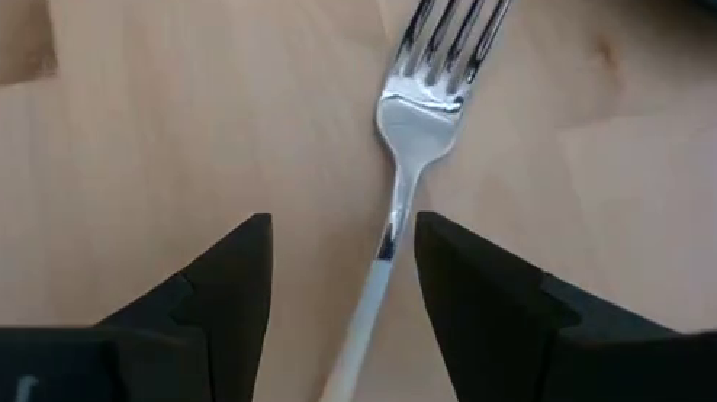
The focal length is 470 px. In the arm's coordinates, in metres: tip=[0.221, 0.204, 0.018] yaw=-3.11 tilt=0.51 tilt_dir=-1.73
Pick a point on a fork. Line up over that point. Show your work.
Fork: at (452, 5)
Spot straight below the gripper: (322, 226)
Error right in the picture ≈ 0.045 m
Error up in the picture ≈ 0.073 m
Picture right, in the arm's axes = (cos(yaw), sin(yaw)) = (cos(-3.11), sin(-3.11)) = (-1.000, -0.032)
Picture up, in the arm's axes = (-sin(yaw), cos(yaw)) = (0.032, -1.000)
Move = error right × picture right + error up × picture up = 0.045 × (-1.000, -0.032) + 0.073 × (0.032, -1.000) = (-0.043, -0.074) m
New position = tip + move = (0.221, 0.204) + (-0.043, -0.074) = (0.178, 0.130) m
Distance to move = √((-0.043)² + (-0.074)²) = 0.086 m
Already lined up (within 0.02 m)? 0.086 ≥ 0.02, so no
